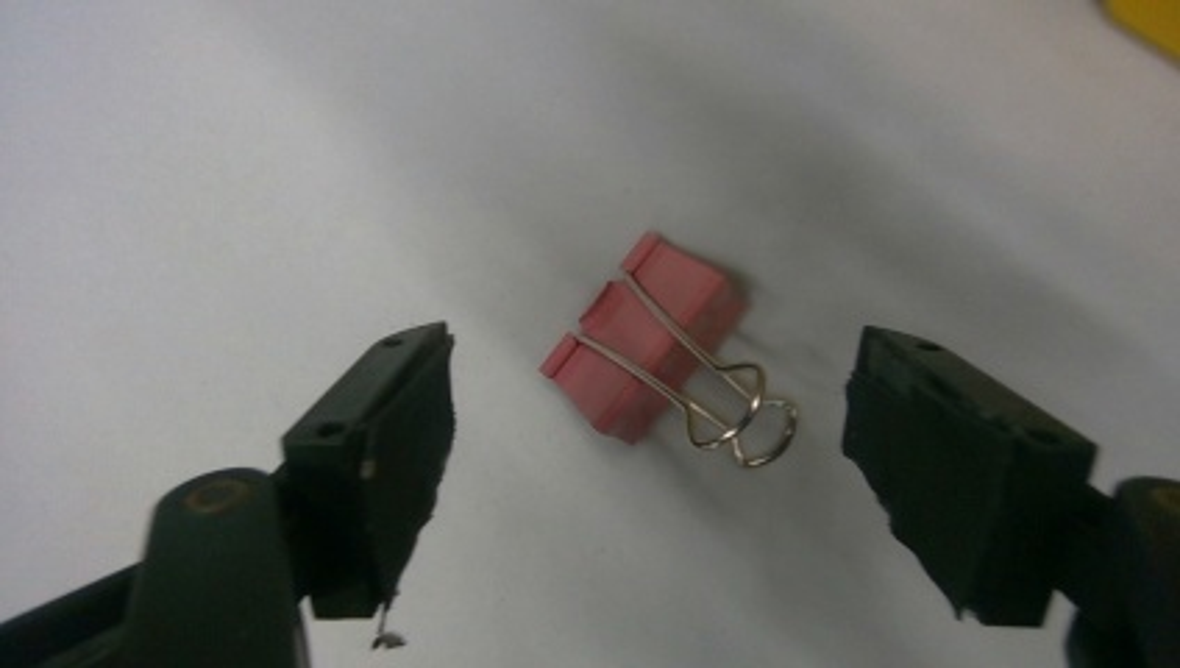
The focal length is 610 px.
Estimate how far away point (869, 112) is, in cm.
14.1
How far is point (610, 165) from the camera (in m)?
0.148
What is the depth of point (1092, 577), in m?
0.063
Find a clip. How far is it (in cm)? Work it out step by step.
Pixel: (660, 315)
Edge pixels: (595, 301), (783, 449)
Apparent size = √((783 − 595)² + (449 − 301)²) = 239 px
Actual size ≈ 5.6 cm
Depth = focal length × actual size / apparent size = 610 × 5.6 / 239 = 14.3 cm
